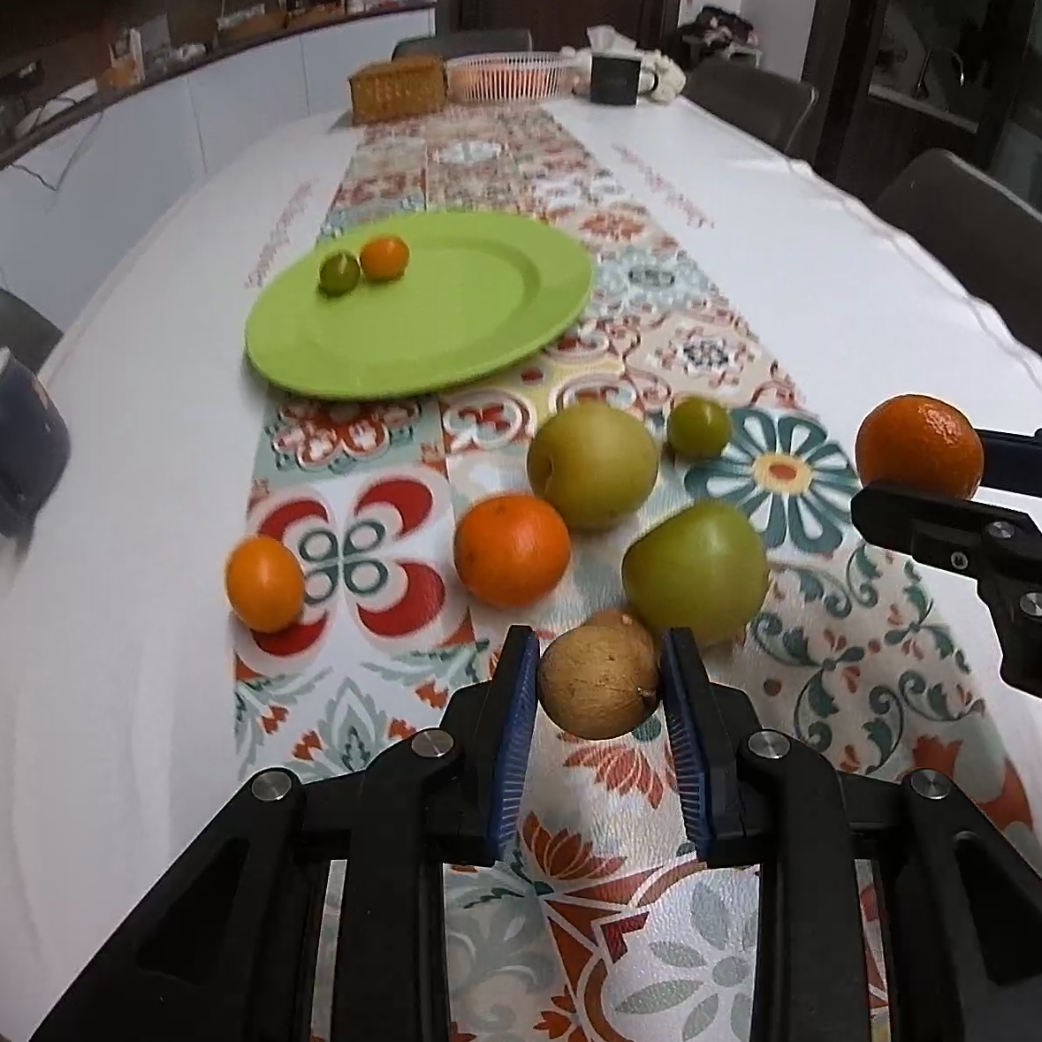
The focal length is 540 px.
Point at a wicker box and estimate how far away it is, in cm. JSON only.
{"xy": [411, 86], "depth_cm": 65.3}
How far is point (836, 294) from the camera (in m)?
0.366
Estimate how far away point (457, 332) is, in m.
0.291
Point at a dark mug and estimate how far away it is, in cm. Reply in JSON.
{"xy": [612, 73], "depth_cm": 70.7}
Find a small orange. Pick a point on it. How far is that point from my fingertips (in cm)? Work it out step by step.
Where the fingertips would meet: pixel (598, 647), depth ≈ 13.1 cm
Small orange: pixel (509, 540), depth ≈ 17.6 cm
Ahead = object depth − fingertip depth = 17.6 − 13.1 = 4.5 cm
Right of the fingertips ≈ -2.9 cm
Down from the fingertips ≈ -2.3 cm
Distance = √(ahead² + right² + down²) = √(4.5² + (-2.9)² + (-2.3)²) = 5.8 cm
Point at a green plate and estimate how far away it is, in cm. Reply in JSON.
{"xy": [490, 285], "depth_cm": 32.2}
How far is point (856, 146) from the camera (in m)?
1.574
